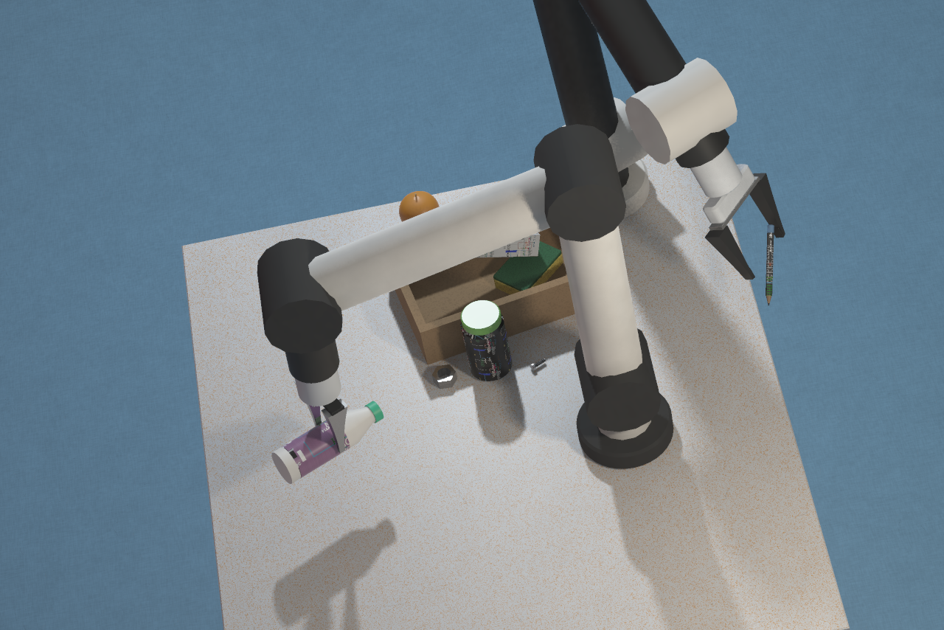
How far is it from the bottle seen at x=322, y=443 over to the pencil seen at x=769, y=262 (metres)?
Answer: 0.69 m
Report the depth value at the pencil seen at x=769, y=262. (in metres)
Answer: 4.30 m
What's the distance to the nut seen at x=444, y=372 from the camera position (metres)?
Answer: 4.51 m
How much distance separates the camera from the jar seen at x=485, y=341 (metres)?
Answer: 4.42 m
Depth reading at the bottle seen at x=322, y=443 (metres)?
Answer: 4.28 m
